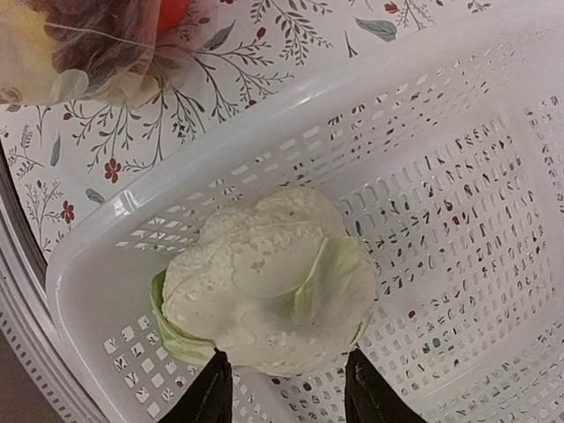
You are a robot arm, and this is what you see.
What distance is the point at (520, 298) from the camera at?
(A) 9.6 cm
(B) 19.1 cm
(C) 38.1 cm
B

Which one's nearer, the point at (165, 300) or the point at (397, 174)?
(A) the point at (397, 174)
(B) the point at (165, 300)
B

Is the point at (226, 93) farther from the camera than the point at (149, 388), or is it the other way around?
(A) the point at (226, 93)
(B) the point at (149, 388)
A

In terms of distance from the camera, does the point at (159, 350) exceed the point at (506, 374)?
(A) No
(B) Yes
A

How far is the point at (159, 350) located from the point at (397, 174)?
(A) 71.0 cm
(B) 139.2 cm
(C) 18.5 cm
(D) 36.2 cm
C

